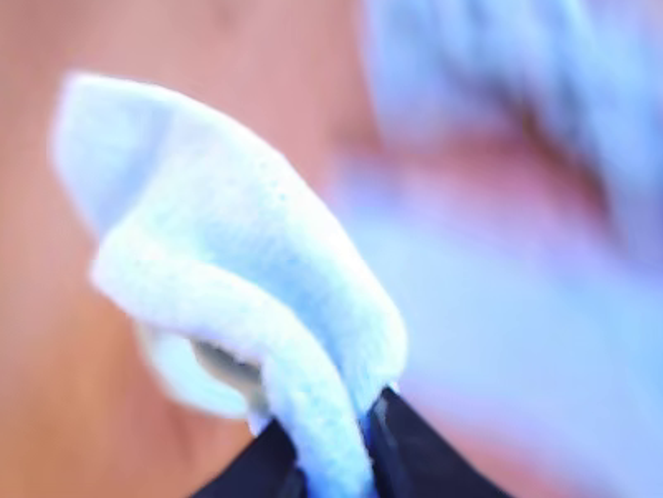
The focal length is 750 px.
How much distance separates the camera from the blue sock at (228, 250)? In centimetres, please. Roughly is fine.
Answer: 14 centimetres
Is the surface at (508, 17) more remote from the camera than the surface at (32, 252)?
Answer: No
Which is nearest the camera out of the surface at (273, 331) and the surface at (104, 387)?
Answer: The surface at (273, 331)
depth of the surface at (387, 131)
In centimetres, please. Roughly is fine.
Answer: 33 centimetres
